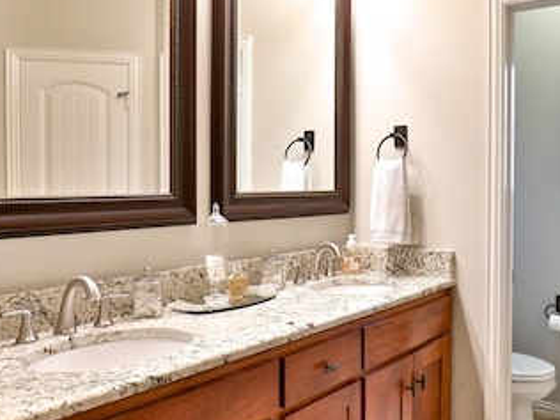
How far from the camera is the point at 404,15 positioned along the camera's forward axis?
243cm

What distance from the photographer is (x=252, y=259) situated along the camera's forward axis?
222 centimetres

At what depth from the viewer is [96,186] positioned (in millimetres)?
1816

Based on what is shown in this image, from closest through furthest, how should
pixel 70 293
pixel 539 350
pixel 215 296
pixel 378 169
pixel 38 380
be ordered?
pixel 38 380 → pixel 70 293 → pixel 215 296 → pixel 378 169 → pixel 539 350

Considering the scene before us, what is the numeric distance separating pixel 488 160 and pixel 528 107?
1.02 metres

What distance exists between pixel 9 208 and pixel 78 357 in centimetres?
42

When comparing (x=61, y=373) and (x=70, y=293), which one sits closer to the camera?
(x=61, y=373)

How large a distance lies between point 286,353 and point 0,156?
2.93 ft

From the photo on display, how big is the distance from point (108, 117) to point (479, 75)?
4.54ft

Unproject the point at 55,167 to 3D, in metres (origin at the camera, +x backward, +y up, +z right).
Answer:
(-1.73, 0.12, -0.60)

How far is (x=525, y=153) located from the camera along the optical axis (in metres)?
3.00

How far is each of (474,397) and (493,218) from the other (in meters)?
0.75

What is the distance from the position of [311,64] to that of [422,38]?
0.49 meters

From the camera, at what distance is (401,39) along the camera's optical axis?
244 cm

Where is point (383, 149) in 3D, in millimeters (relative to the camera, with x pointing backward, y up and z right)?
(-2542, 272, 472)

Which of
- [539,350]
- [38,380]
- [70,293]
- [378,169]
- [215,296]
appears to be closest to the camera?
[38,380]

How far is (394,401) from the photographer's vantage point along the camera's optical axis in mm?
2018

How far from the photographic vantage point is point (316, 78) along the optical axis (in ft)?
8.15

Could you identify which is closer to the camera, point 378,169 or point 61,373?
point 61,373

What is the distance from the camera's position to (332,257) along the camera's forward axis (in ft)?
8.10

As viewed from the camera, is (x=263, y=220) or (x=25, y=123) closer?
(x=25, y=123)

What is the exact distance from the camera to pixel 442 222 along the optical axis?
2.36 metres

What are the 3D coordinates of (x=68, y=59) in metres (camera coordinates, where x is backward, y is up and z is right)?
(-1.76, 0.43, -0.58)
